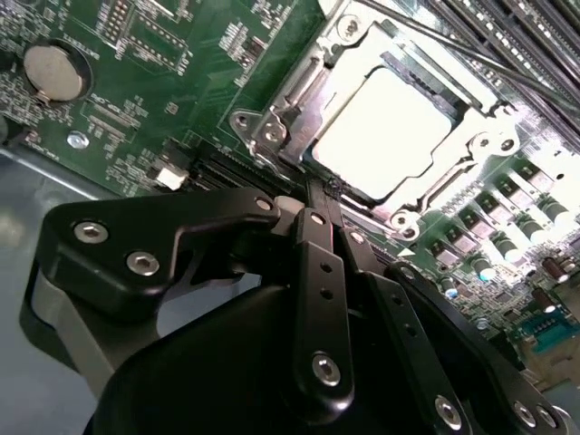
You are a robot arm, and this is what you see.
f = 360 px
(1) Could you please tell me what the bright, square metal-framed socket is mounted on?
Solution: A green circuit board
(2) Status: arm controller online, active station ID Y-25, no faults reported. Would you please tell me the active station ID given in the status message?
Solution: Y-25
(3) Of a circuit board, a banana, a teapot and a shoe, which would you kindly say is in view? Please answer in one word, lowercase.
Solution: board
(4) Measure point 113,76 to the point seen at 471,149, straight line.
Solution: About 14.2cm.
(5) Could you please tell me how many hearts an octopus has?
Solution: An octopus has three hearts.
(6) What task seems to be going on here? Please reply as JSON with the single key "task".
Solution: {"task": "working on a computer motherboard near its processor socket with a robotic gripper"}
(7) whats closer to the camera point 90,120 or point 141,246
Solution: Point 141,246.
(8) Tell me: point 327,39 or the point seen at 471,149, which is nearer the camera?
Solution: Point 327,39.
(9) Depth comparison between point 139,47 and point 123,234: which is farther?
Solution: Point 139,47.
